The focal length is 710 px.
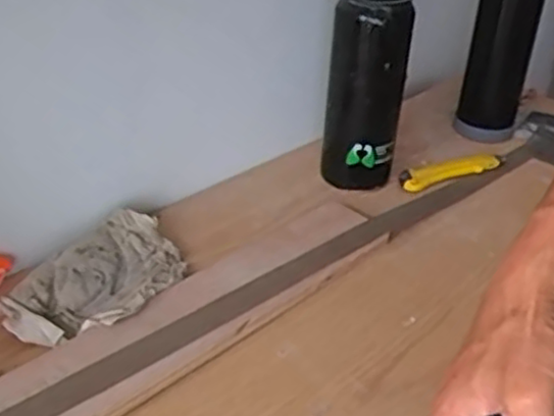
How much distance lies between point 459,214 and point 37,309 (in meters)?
0.475

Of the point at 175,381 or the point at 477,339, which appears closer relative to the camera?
the point at 477,339

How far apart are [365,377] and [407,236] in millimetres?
216

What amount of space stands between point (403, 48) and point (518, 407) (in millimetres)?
489

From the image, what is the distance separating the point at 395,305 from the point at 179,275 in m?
0.209

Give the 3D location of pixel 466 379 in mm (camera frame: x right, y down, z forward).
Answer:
(104, 95, 394)

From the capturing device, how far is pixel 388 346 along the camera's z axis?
2.086 feet

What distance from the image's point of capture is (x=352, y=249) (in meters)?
0.717

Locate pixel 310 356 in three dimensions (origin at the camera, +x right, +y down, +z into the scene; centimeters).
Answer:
(2.9, 13.0, 62.3)

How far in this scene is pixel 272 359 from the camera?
61.9 centimetres

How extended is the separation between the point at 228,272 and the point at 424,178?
310mm

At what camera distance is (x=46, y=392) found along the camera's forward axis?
0.538 metres

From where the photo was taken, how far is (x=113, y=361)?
22.37 inches

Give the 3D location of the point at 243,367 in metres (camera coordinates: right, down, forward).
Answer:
(-0.029, 0.137, 0.609)

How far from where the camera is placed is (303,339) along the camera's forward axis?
64.0 centimetres

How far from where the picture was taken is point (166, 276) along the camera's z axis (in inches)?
25.79

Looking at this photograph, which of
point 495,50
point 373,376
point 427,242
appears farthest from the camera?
point 495,50

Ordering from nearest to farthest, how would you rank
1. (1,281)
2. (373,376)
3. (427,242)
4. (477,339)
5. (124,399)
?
(477,339) < (124,399) < (373,376) < (1,281) < (427,242)

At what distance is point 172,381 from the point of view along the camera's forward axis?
0.579 metres

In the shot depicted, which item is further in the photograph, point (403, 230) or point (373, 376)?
point (403, 230)

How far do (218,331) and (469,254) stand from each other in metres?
0.299

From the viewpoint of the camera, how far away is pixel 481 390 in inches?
15.17

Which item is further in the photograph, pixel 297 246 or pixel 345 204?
pixel 345 204
